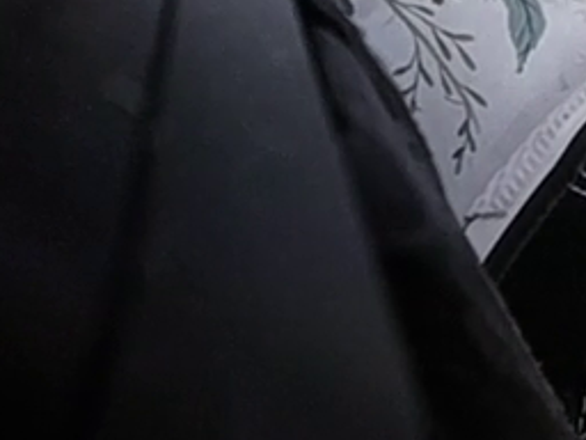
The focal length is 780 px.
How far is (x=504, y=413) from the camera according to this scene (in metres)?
0.056

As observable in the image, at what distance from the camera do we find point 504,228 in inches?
5.02

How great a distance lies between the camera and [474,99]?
0.524 feet

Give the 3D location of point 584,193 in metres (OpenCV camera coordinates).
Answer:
(0.048, -0.005, 0.122)

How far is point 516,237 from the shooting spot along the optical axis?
0.125 metres

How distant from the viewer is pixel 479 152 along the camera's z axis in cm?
15.7

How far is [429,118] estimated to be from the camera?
159 millimetres

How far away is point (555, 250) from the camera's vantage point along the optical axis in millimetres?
122

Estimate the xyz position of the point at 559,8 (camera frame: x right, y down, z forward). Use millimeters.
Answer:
(59, -49, 165)

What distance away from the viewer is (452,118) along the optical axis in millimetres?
159

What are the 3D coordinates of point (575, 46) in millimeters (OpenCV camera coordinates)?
(61, -39, 162)

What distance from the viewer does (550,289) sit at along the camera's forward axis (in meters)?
0.120
